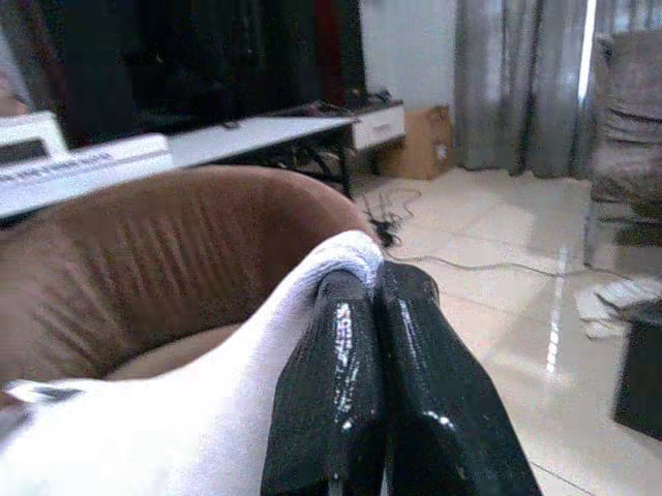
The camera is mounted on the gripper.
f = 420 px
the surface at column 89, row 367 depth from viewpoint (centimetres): 85
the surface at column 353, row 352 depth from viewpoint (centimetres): 7
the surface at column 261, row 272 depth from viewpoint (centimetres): 98
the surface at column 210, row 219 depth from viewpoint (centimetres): 97
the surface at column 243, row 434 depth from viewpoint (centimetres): 10
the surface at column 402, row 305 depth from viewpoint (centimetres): 8
